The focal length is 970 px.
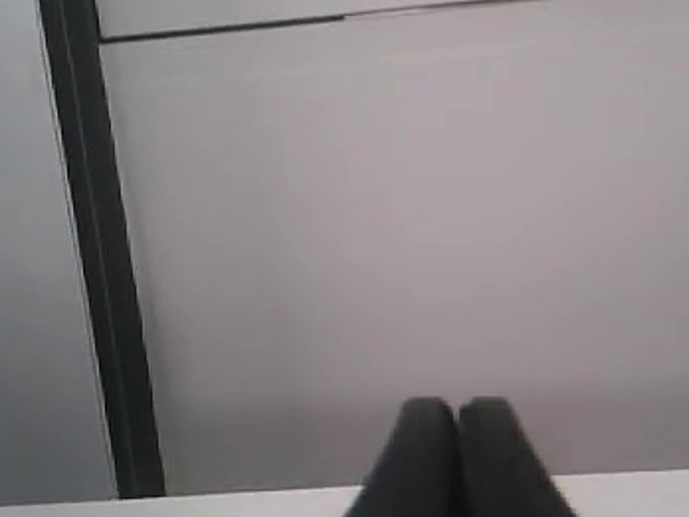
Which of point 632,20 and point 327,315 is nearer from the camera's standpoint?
point 632,20

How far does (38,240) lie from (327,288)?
0.328 metres

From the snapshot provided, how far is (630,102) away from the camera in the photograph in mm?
1049

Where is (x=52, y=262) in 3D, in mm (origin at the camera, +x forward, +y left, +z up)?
(1149, 328, -3)

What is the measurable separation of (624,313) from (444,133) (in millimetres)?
293

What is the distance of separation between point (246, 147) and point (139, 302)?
234 millimetres

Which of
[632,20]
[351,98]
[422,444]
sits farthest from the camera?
[351,98]

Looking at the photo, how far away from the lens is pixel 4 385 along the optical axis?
1.191 m

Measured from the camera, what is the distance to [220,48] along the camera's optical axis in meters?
1.128

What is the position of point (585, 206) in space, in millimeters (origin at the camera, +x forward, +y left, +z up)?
(1082, -272, 58)

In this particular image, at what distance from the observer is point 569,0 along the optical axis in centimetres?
104.1

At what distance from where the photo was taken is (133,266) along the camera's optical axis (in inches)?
47.65

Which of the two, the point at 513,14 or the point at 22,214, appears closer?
the point at 513,14

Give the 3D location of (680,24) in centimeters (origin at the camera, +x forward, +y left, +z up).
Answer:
(102.2, -36.4, 25.4)

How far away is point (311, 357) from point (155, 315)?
0.197m

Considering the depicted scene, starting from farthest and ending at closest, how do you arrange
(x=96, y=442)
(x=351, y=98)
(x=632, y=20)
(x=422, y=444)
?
1. (x=96, y=442)
2. (x=351, y=98)
3. (x=632, y=20)
4. (x=422, y=444)

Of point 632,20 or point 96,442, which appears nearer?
point 632,20

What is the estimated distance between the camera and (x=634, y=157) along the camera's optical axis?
1.061 metres

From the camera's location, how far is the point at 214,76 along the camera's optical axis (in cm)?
113.5

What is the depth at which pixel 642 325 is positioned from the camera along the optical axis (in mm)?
1099

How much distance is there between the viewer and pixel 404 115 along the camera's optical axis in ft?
3.614

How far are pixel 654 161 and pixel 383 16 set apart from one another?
0.345 m

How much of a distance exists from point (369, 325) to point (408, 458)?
1064 millimetres
